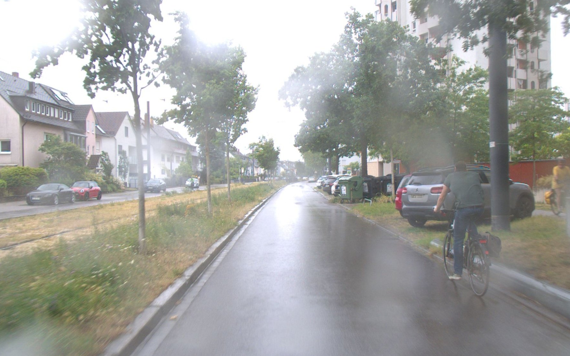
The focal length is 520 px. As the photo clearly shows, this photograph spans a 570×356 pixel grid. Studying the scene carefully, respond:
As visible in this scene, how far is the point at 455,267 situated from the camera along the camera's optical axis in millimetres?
7764

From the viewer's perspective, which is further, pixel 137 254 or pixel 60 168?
pixel 60 168

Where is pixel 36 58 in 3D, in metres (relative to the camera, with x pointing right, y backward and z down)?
(-3.78, -7.89, -1.73)

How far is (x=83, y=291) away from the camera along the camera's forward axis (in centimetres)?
511

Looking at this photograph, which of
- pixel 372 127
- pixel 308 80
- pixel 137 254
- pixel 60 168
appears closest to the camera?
pixel 137 254

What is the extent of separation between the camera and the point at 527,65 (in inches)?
397

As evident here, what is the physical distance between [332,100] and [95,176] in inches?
1332

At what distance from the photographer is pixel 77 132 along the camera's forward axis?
59246 mm

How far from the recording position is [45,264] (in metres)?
7.21

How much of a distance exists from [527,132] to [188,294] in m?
33.5

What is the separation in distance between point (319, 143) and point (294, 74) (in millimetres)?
24932

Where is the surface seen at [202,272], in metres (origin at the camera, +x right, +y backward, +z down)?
(-1.27, -8.01, 1.39)

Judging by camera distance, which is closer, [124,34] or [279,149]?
[124,34]

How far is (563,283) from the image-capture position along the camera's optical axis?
622 cm

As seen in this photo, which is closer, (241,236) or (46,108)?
(241,236)

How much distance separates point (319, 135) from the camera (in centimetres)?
5447

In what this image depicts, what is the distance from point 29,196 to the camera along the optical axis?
39190mm

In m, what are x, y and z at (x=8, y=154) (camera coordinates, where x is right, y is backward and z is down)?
(-25.21, -47.40, -2.06)

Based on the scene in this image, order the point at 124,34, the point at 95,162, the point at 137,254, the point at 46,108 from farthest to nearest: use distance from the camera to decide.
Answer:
the point at 95,162, the point at 46,108, the point at 124,34, the point at 137,254

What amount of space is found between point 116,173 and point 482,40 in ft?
226

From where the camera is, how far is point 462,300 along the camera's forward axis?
646cm

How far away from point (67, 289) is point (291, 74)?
27714 millimetres

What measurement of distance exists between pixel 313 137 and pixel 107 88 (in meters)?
46.6
